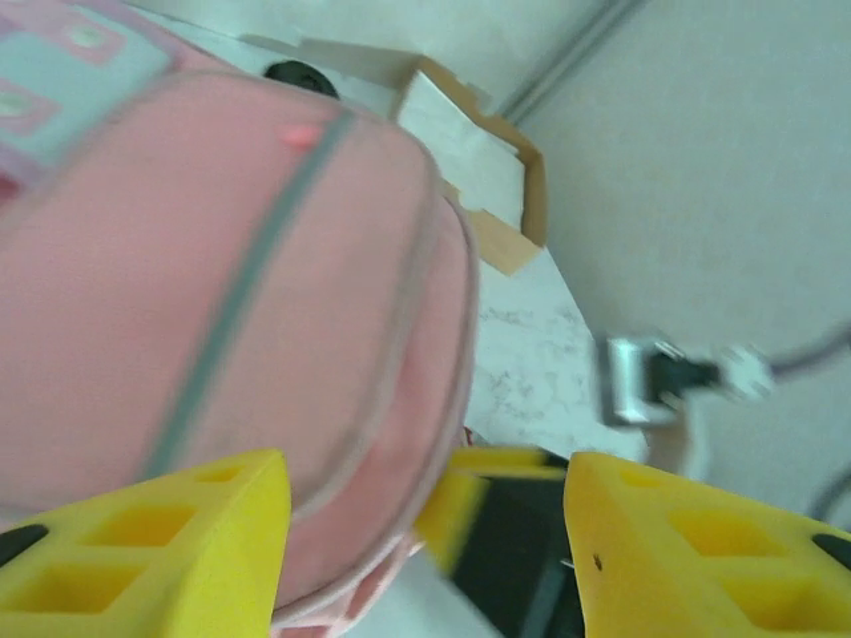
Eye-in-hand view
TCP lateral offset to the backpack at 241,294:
Left: 6.7 cm
